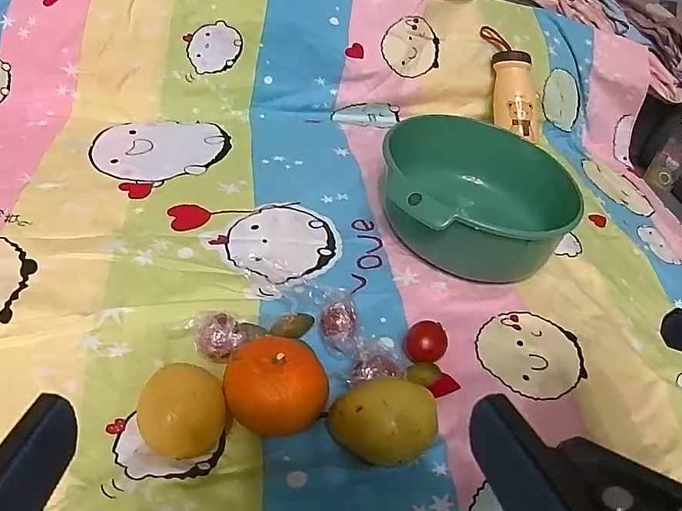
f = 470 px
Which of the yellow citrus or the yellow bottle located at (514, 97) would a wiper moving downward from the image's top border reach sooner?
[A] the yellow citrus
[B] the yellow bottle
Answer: [B]
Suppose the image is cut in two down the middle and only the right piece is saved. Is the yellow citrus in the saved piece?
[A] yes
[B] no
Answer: [B]
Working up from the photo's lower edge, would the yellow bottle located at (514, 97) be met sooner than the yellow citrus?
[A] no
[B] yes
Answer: [A]
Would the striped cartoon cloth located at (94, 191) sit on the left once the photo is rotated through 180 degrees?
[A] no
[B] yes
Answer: [A]
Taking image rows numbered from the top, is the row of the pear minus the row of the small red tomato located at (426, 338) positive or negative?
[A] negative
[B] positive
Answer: [B]
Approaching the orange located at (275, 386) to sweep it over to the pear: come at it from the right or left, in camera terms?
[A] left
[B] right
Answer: [A]
